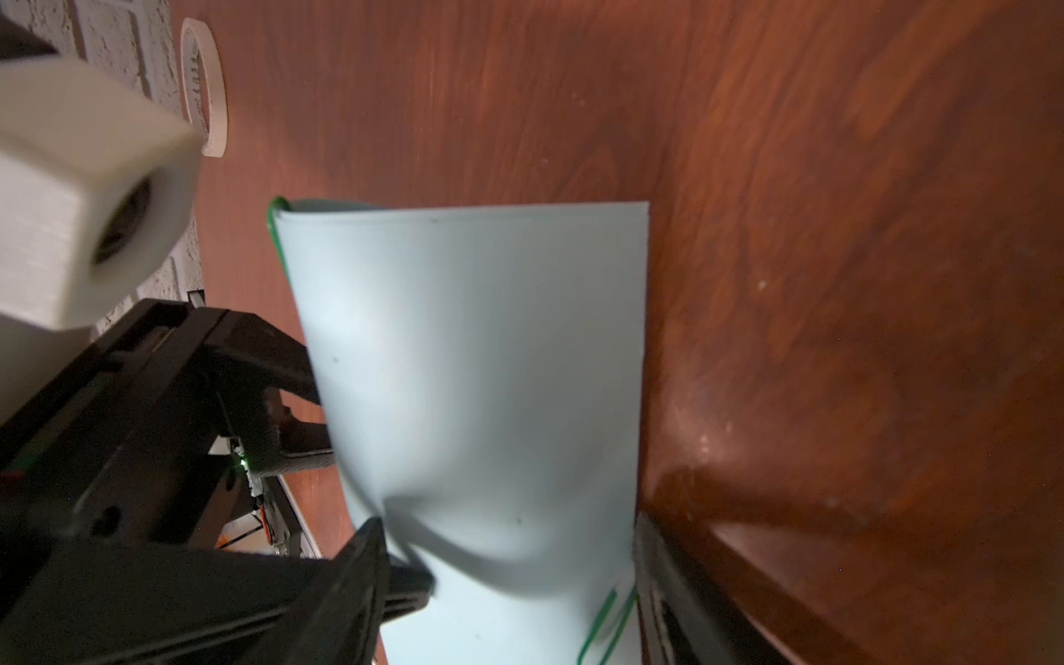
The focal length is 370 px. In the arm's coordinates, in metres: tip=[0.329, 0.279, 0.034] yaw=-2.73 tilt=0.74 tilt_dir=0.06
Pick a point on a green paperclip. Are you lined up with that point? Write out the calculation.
Green paperclip: at (600, 619)
Spot straight below the gripper: (569, 490)
Gap right in the picture ≈ 0.015 m
Gap up in the picture ≈ -0.031 m
Picture right, in the arm's axes = (cos(yaw), sin(yaw)) = (cos(-2.73), sin(-2.73)) = (-0.916, -0.400)
Picture up, in the arm's axes = (-sin(yaw), cos(yaw)) = (0.400, -0.916)
Move = gap right × picture right + gap up × picture up = 0.015 × (-0.916, -0.400) + (-0.031) × (0.400, -0.916) = (-0.026, 0.022) m
Goal = tip + move = (0.329, 0.279) + (-0.026, 0.022) = (0.303, 0.301) m
Distance to move = √((-0.026)² + 0.022²) = 0.034 m
Lined up (within 0.02 m)? 0.034 ≥ 0.02, so no
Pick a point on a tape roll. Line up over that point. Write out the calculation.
Tape roll: at (205, 59)
Spot straight below the gripper: (569, 490)
Gap right in the picture ≈ -0.305 m
Gap up in the picture ≈ 0.180 m
Picture right, in the arm's axes = (cos(yaw), sin(yaw)) = (cos(-2.73), sin(-2.73)) = (-0.916, -0.400)
Picture up, in the arm's axes = (-sin(yaw), cos(yaw)) = (0.400, -0.916)
Move = gap right × picture right + gap up × picture up = -0.305 × (-0.916, -0.400) + 0.180 × (0.400, -0.916) = (0.351, -0.043) m
Goal = tip + move = (0.329, 0.279) + (0.351, -0.043) = (0.680, 0.236) m
Distance to move = √(0.351² + (-0.043)²) = 0.354 m
Lined up before the move (within 0.02 m)? 0.354 ≥ 0.02, so no
